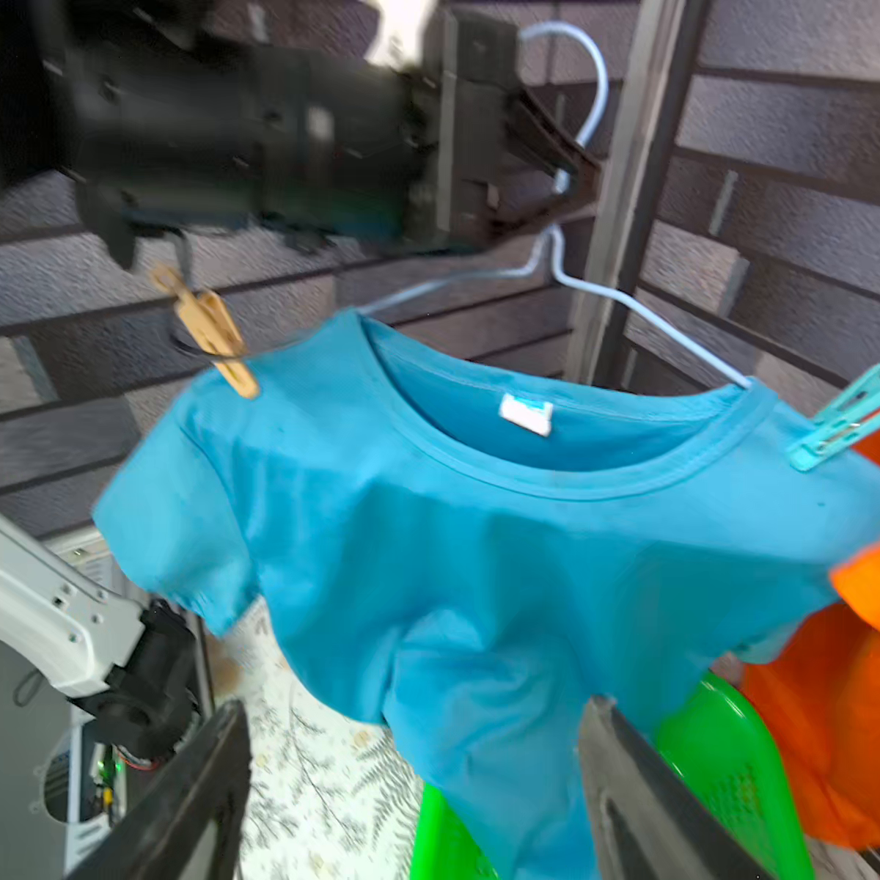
### Would the gripper be described as being to the right of the beige clothespin?
Yes.

### Getting the blue shirt near 488,573 to the beige clothespin means moving it which way on screen, right or left?
Left.

### Would 7 centimeters of travel straight ahead put the fingertips short of the blue shirt near 488,573?
Yes.

### Regarding the picture, is the beige clothespin down or up from the blue shirt near 488,573?
Up.

